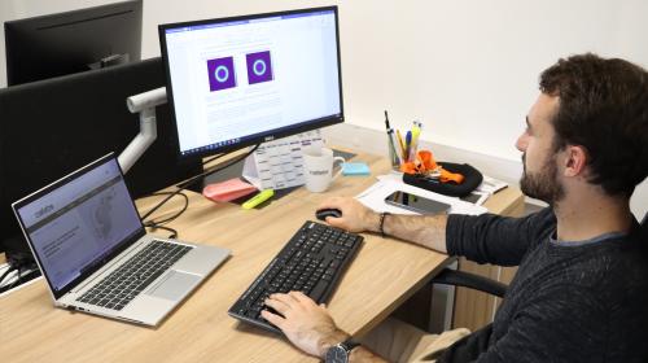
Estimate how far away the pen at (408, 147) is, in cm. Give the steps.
Edge pixels: (408, 130), (407, 160)
True size across the line of sight ≈ 9.6 cm
Size in the image = √((408 − 407)² + (160 − 130)²) = 30 px
Focal length ≈ 610 px
Distance from the camera = focal length × true size / size in the image = 610 × 9.6 / 30 = 195.2 cm
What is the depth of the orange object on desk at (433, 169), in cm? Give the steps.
Edge pixels: (400, 165), (463, 179)
True size across the line of sight ≈ 19.7 cm
Size in the image = √((463 − 400)² + (179 − 165)²) = 65 px
Distance from the camera = focal length × true size / size in the image = 610 × 19.7 / 65 = 184.9 cm
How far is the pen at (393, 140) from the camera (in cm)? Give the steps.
Edge pixels: (384, 110), (398, 170)
True size across the line of sight ≈ 19.4 cm
Size in the image = √((398 − 384)² + (170 − 110)²) = 62 px
Distance from the camera = focal length × true size / size in the image = 610 × 19.4 / 62 = 190.9 cm
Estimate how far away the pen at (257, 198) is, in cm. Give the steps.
Edge pixels: (244, 209), (273, 189)
True size across the line of sight ≈ 9.5 cm
Size in the image = √((273 − 244)² + (209 − 189)²) = 35 px
Distance from the camera = focal length × true size / size in the image = 610 × 9.5 / 35 = 165.6 cm
